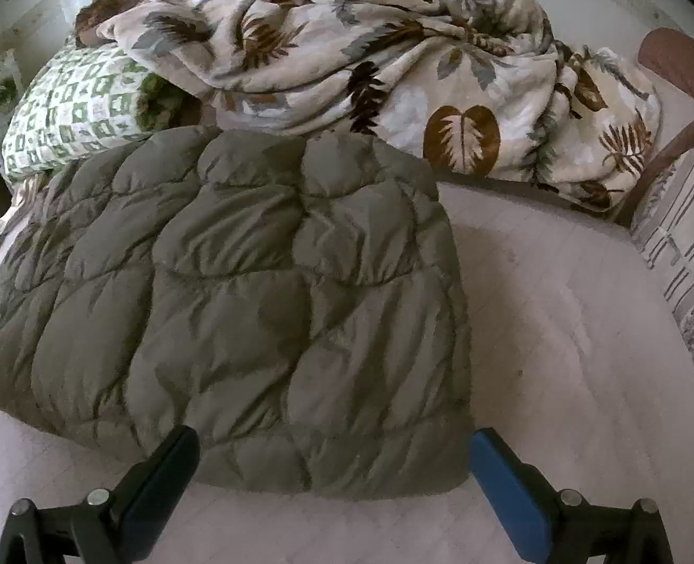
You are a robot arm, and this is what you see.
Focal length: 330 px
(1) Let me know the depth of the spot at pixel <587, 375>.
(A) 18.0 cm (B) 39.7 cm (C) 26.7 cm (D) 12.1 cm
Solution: C
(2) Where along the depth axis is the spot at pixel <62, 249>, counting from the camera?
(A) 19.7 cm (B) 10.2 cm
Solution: A
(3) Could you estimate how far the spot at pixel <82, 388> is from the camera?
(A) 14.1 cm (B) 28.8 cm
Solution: A
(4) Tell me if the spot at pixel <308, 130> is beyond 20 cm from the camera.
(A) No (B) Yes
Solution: B
